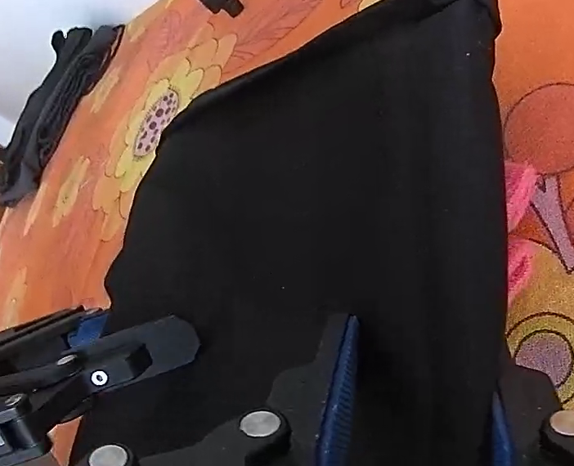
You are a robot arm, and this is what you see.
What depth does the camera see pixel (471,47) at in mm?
about 123 millimetres
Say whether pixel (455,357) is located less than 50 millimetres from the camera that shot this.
nope
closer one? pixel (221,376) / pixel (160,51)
pixel (221,376)
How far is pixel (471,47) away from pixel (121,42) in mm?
about 574 millimetres
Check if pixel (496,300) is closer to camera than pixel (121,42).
yep
